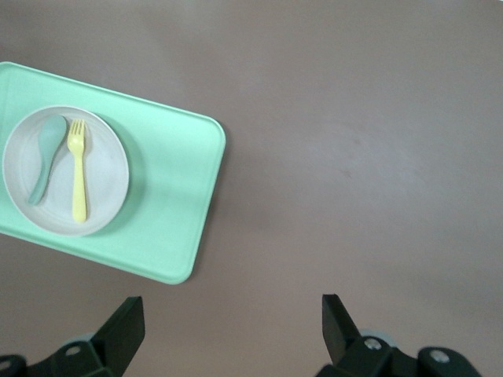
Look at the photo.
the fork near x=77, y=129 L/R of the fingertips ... left
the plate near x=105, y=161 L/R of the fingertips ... left
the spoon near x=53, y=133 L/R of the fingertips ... left
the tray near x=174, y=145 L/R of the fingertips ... left
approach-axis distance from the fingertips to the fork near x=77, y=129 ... 30.8 cm
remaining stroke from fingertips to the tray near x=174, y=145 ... 30.8 cm
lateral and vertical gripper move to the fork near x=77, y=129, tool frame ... left by 25.1 cm, up by 11.6 cm
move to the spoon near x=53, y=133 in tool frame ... left by 28.3 cm, up by 11.0 cm, forward by 29.9 cm
